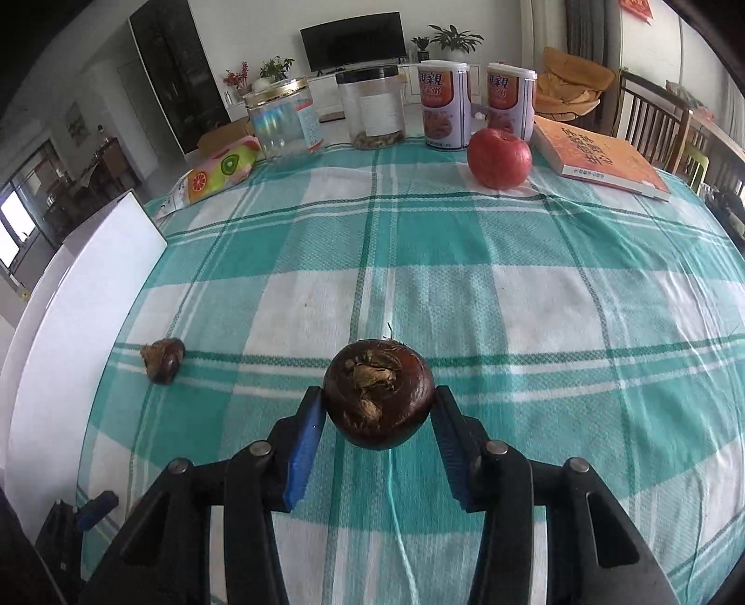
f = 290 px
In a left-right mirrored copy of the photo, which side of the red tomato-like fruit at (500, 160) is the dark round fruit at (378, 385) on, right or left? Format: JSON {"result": "right"}
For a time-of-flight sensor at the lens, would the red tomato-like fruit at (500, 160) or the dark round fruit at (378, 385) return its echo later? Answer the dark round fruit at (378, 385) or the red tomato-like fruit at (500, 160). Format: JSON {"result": "the red tomato-like fruit"}
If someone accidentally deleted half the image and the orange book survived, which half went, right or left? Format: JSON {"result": "left"}
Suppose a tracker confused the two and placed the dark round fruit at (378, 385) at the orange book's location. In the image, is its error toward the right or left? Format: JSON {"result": "right"}
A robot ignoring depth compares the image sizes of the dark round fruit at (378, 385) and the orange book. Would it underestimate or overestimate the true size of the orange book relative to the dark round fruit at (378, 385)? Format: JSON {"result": "underestimate"}
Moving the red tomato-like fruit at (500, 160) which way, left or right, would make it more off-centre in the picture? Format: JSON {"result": "right"}
